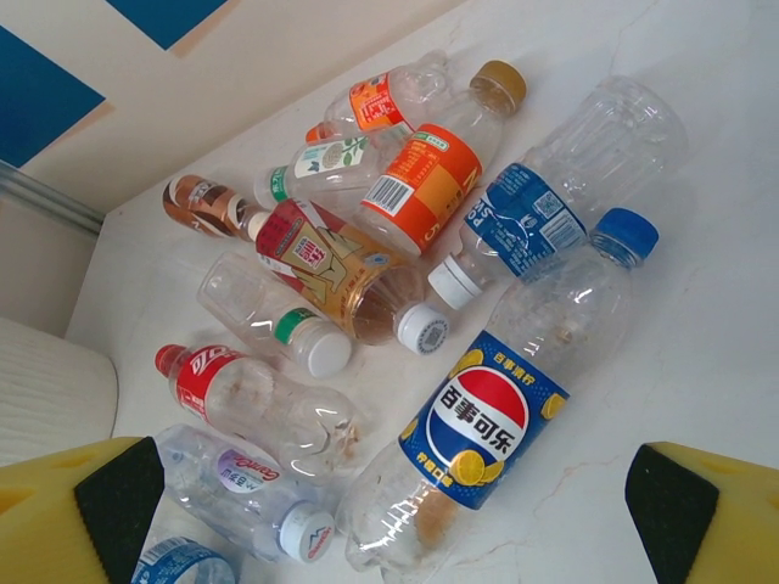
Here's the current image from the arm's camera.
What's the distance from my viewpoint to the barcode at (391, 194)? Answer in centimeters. 32.6
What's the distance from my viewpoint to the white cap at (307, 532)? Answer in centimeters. 29.1
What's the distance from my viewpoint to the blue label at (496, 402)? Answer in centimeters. 23.4
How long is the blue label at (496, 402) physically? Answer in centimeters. 7.6
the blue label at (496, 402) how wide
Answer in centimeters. 5.3
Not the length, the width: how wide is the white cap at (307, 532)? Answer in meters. 0.034
